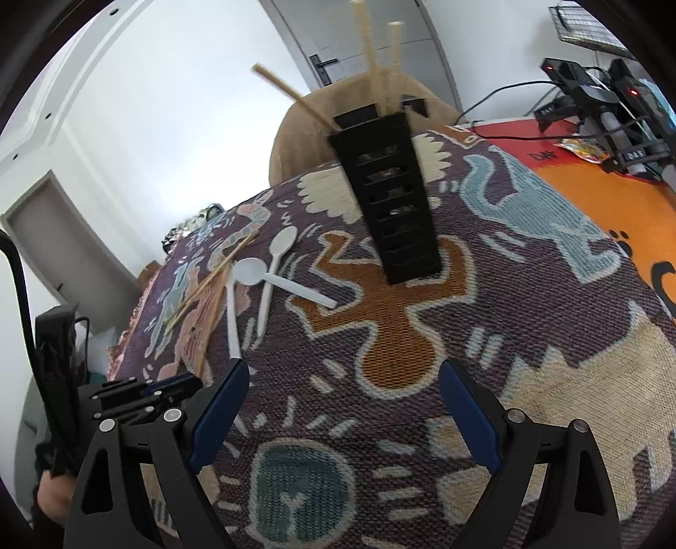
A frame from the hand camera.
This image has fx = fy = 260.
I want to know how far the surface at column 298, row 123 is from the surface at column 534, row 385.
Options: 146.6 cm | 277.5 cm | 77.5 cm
77.5 cm
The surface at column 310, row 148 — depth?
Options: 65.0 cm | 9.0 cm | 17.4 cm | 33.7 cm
65.0 cm
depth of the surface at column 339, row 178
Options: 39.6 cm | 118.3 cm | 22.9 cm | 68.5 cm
39.6 cm
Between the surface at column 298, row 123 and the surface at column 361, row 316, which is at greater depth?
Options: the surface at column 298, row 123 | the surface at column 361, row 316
the surface at column 298, row 123
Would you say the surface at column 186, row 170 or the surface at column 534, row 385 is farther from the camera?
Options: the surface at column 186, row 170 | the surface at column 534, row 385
the surface at column 186, row 170
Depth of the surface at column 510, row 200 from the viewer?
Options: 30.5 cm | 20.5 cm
20.5 cm
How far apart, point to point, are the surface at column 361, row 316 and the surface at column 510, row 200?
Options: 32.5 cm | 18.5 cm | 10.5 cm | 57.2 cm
18.5 cm
